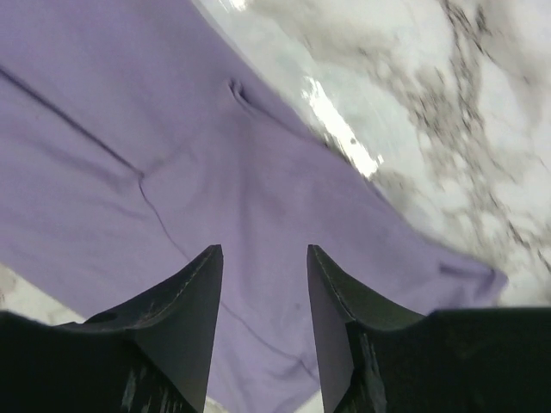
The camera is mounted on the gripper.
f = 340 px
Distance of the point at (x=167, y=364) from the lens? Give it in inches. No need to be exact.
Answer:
3 inches.
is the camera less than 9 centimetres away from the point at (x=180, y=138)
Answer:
No.
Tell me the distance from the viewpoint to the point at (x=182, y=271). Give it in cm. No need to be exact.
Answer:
11 centimetres.
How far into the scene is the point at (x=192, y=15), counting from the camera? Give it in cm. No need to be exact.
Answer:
18 centimetres.
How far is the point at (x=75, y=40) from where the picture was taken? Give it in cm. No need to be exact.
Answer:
18 centimetres.
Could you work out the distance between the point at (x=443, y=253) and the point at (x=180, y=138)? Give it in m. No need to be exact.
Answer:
0.21 metres.
